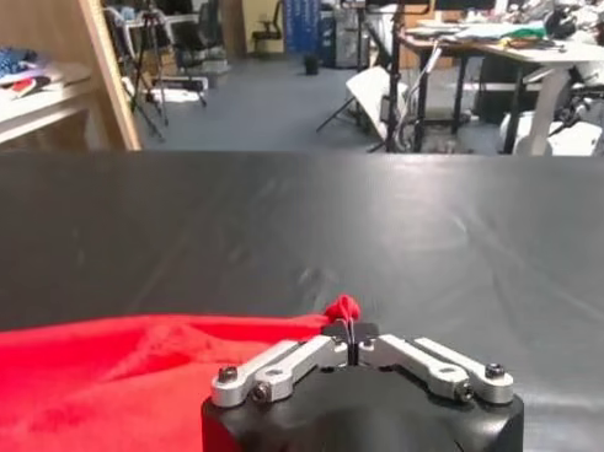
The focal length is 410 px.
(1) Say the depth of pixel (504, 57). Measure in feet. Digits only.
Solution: 4.3
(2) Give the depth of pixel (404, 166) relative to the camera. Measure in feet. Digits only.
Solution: 1.5
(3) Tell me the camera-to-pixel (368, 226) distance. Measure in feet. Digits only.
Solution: 1.1
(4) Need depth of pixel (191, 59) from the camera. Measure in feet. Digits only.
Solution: 17.9
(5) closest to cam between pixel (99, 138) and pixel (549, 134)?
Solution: pixel (99, 138)
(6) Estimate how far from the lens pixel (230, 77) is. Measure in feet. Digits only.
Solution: 17.5
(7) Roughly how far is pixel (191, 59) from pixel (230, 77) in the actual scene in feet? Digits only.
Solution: 2.0
